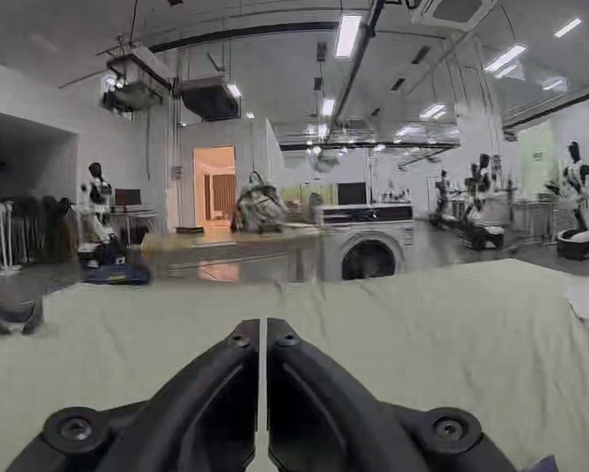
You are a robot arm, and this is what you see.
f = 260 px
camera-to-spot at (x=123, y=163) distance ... 4.95 m
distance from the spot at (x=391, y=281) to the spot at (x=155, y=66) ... 4.89 m
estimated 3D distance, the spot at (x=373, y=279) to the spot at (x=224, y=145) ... 6.18 m
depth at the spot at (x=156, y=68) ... 3.58 m
